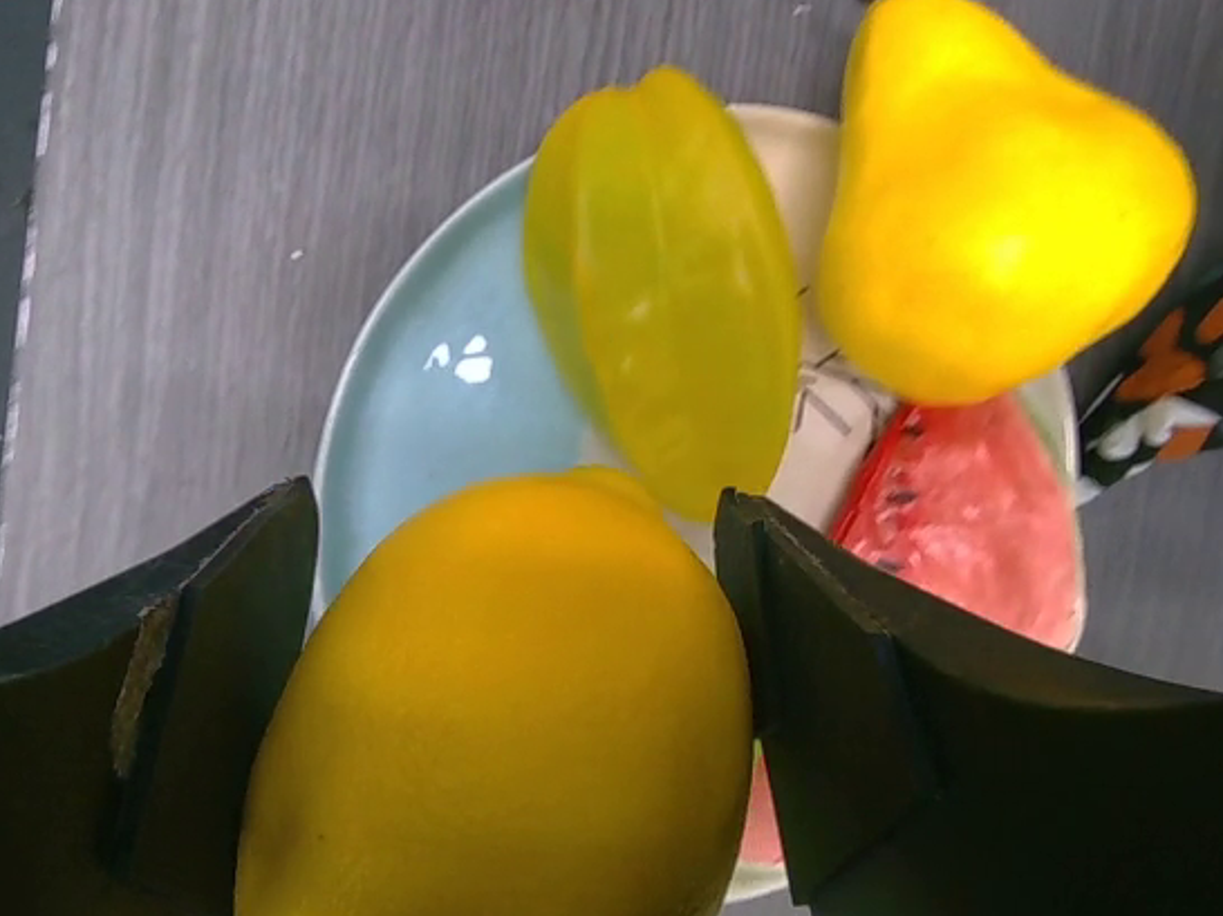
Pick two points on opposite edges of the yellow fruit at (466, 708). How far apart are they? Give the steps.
Actual size ≈ 5.7 cm
Endpoints: (276, 708), (749, 708)
Apparent size = 749 − 276 = 473 px
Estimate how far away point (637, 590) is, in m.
0.10
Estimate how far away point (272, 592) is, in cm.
11.8
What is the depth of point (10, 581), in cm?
20.2
